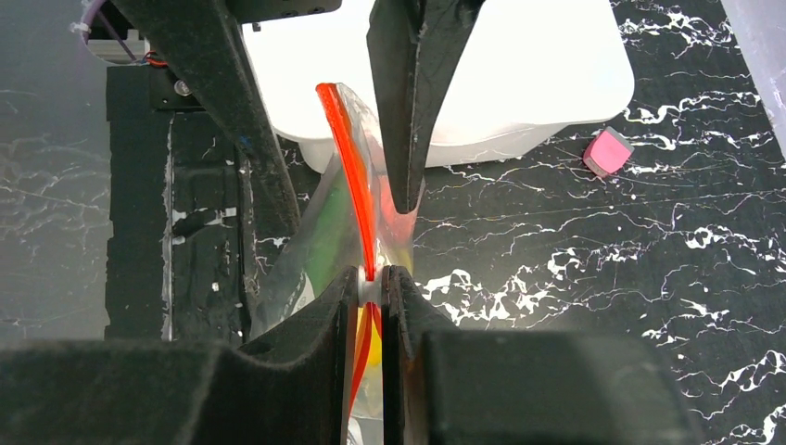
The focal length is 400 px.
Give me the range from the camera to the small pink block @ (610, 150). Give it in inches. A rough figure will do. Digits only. 19
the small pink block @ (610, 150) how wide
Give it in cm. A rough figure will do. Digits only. 6
